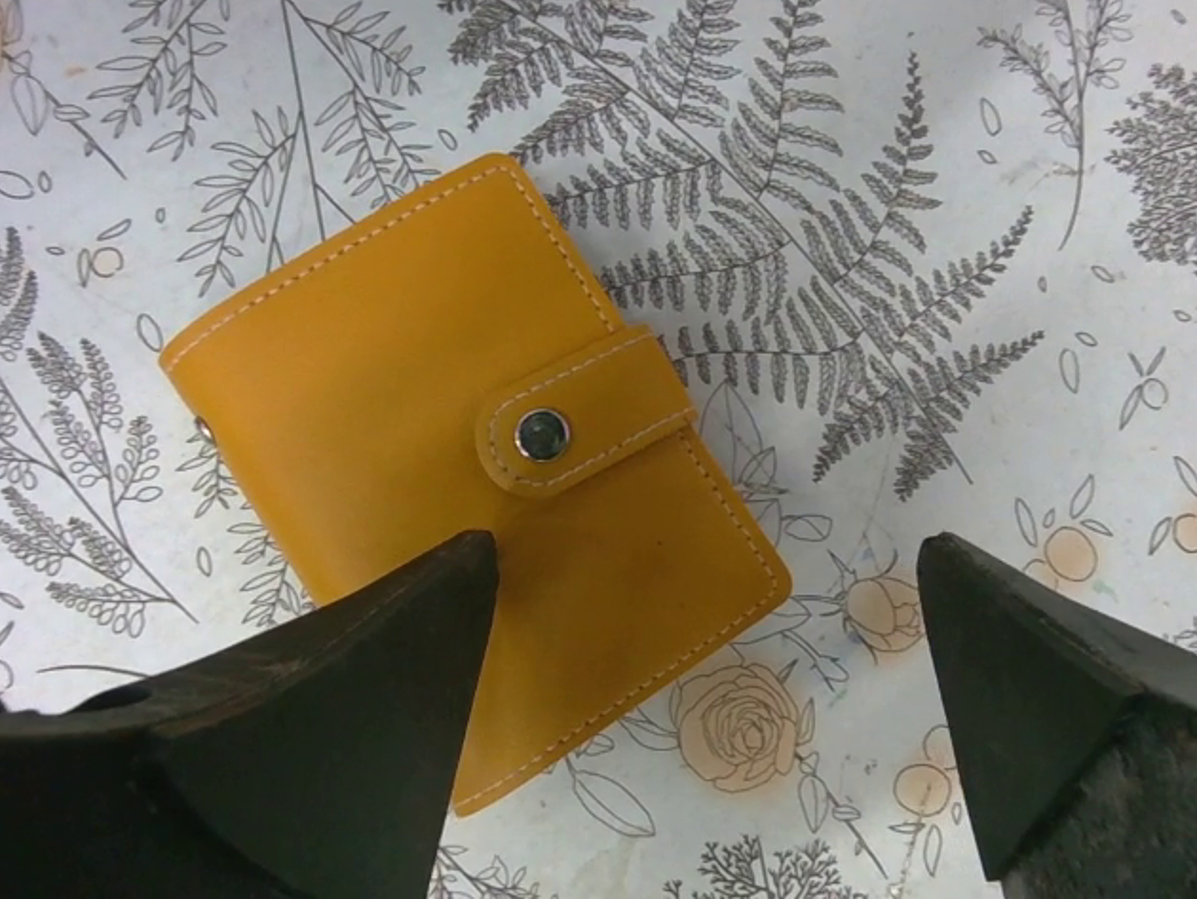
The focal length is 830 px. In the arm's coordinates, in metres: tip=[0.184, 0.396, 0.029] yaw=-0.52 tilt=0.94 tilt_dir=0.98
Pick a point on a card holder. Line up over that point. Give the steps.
Card holder: at (426, 386)
Spot straight below the gripper: (702, 550)
Error right in the picture ≈ -0.051 m
Error up in the picture ≈ 0.030 m
Picture right, in the arm's axes = (cos(yaw), sin(yaw)) = (cos(-0.52), sin(-0.52)) = (0.868, -0.497)
Picture up, in the arm's axes = (-sin(yaw), cos(yaw)) = (0.497, 0.868)
Move = error right × picture right + error up × picture up = -0.051 × (0.868, -0.497) + 0.030 × (0.497, 0.868) = (-0.029, 0.051) m
Goal = tip + move = (0.184, 0.396) + (-0.029, 0.051) = (0.155, 0.447) m
Length of the move = √((-0.029)² + 0.051²) = 0.059 m
Lined up before the move (within 0.02 m)? 0.059 ≥ 0.02, so no
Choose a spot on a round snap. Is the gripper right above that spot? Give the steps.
Round snap: at (544, 428)
Spot straight below the gripper: (702, 550)
Error right in the picture ≈ -0.029 m
Error up in the picture ≈ 0.023 m
Picture right, in the arm's axes = (cos(yaw), sin(yaw)) = (cos(-0.52), sin(-0.52)) = (0.868, -0.497)
Picture up, in the arm's axes = (-sin(yaw), cos(yaw)) = (0.497, 0.868)
Move = error right × picture right + error up × picture up = -0.029 × (0.868, -0.497) + 0.023 × (0.497, 0.868) = (-0.014, 0.034) m
Goal = tip + move = (0.184, 0.396) + (-0.014, 0.034) = (0.170, 0.430) m
Length of the move = √((-0.014)² + 0.034²) = 0.037 m
Lined up (within 0.02 m)? 0.037 ≥ 0.02, so no
